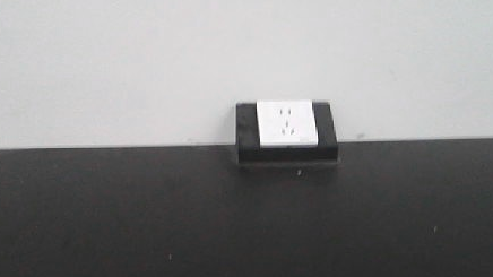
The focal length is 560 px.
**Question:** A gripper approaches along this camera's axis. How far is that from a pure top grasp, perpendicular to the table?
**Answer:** ~71°.

